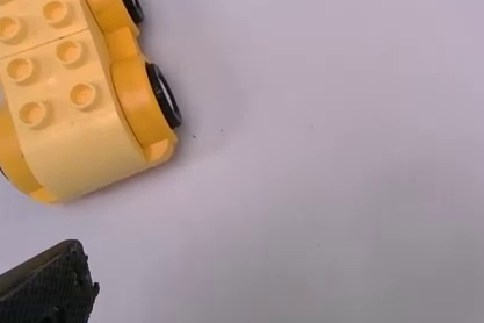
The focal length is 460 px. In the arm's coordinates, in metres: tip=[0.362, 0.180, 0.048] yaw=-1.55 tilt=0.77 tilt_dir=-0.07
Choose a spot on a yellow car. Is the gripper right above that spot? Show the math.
Yellow car: pixel (69, 76)
Spot straight below the gripper: (294, 254)
Gap right in the picture ≈ -0.076 m
Gap up in the picture ≈ 0.057 m
Picture right, in the arm's axes = (cos(yaw), sin(yaw)) = (cos(-1.55), sin(-1.55)) = (0.021, -1.000)
Picture up, in the arm's axes = (-sin(yaw), cos(yaw)) = (1.000, 0.021)
Move = gap right × picture right + gap up × picture up = -0.076 × (0.021, -1.000) + 0.057 × (1.000, 0.021) = (0.055, 0.077) m
Goal = tip + move = (0.362, 0.180) + (0.055, 0.077) = (0.417, 0.257) m
Distance to move = √(0.055² + 0.077²) = 0.095 m
Lined up (within 0.02 m)? 0.095 ≥ 0.02, so no
